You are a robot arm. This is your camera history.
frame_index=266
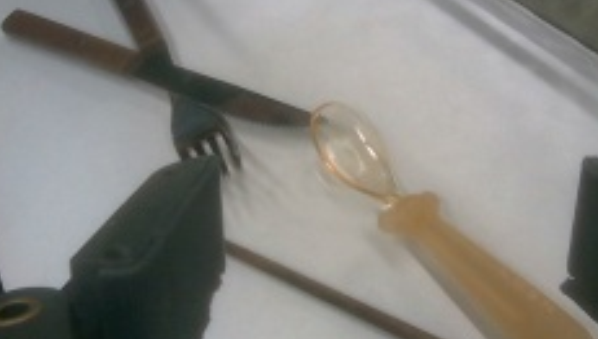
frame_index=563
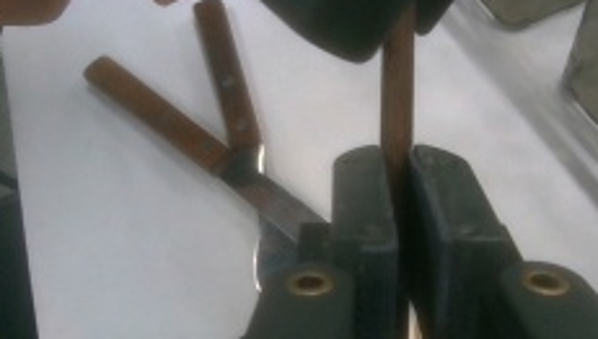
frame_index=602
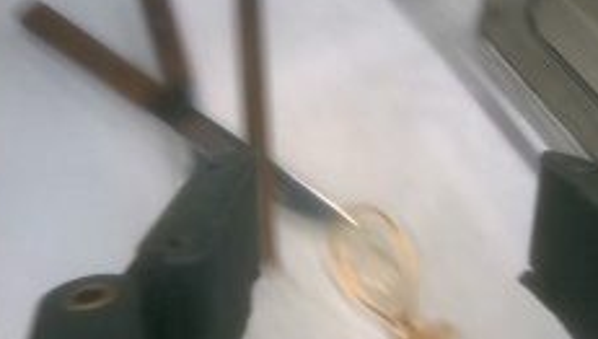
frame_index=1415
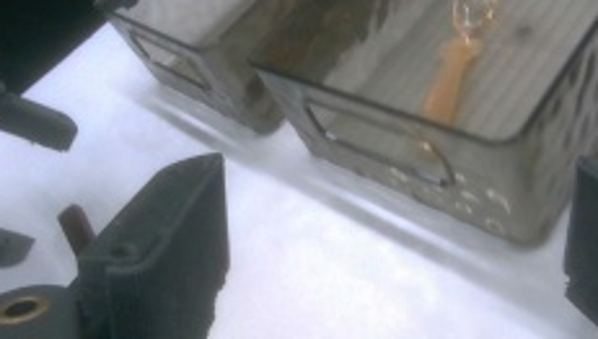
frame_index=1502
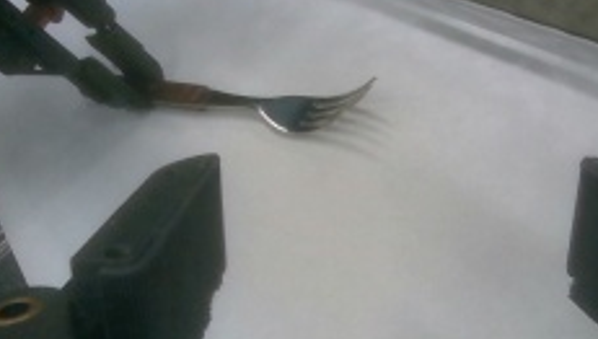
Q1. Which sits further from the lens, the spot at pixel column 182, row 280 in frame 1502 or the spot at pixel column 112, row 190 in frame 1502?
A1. the spot at pixel column 112, row 190 in frame 1502

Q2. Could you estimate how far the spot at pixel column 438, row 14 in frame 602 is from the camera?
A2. roughly 0.275 metres

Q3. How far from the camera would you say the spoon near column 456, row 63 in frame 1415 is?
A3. roughly 0.318 metres

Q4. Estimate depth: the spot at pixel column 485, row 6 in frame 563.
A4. roughly 0.277 metres

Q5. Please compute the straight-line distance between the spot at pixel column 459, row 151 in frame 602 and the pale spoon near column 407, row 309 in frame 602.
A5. roughly 0.072 metres

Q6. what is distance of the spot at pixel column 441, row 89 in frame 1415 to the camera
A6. roughly 0.311 metres

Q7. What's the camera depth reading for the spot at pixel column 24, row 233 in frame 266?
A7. roughly 0.247 metres

